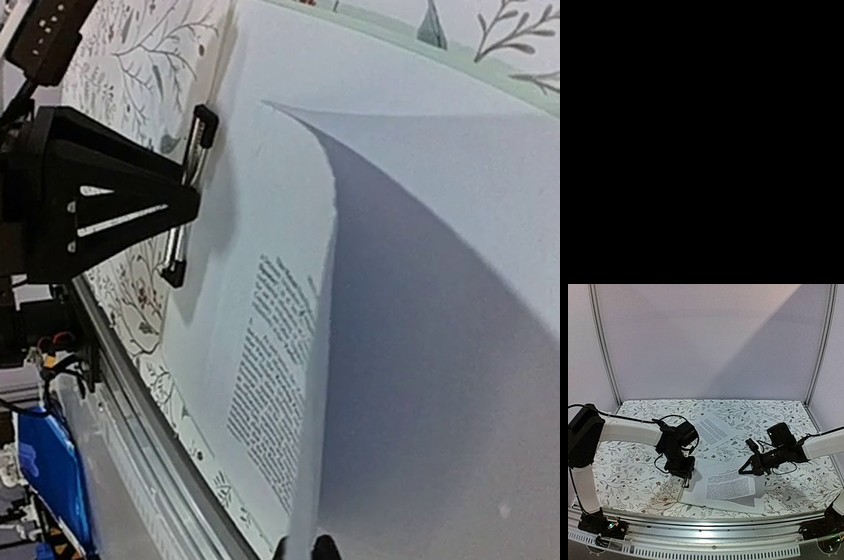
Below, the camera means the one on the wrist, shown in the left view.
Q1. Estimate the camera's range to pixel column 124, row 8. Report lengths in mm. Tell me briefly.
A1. From the lens, pixel column 124, row 8 is about 365mm away.

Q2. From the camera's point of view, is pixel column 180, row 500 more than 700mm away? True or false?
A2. false

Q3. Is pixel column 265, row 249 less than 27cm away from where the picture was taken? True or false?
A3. true

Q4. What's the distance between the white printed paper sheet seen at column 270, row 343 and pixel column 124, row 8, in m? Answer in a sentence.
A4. A straight line from the white printed paper sheet seen at column 270, row 343 to pixel column 124, row 8 would be 0.320m long.

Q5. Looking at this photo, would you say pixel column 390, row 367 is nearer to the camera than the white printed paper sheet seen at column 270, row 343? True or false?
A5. true

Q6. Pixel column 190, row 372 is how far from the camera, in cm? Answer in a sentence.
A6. The distance from the camera to pixel column 190, row 372 is 28.3cm.

